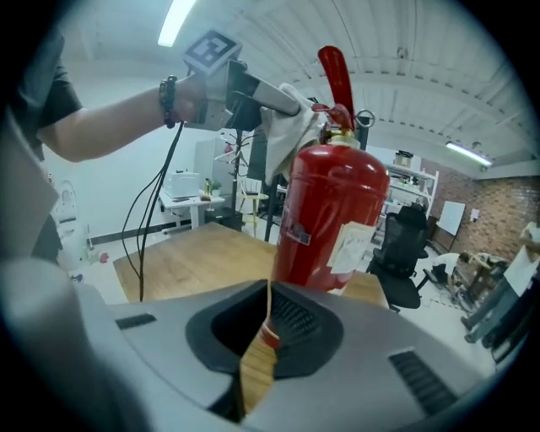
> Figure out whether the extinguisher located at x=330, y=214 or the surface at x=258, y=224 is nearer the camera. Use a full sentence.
Of the surface at x=258, y=224 and the extinguisher located at x=330, y=214, the one in front from the camera's view is the extinguisher located at x=330, y=214.
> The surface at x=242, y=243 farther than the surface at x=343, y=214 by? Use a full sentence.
The distance from the camera to the surface at x=242, y=243 minus the distance to the surface at x=343, y=214 comes out to 0.525 m.
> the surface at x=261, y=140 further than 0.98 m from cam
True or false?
true
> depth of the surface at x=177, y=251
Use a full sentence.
From the viewpoint of this photo, the surface at x=177, y=251 is 0.476 m away.
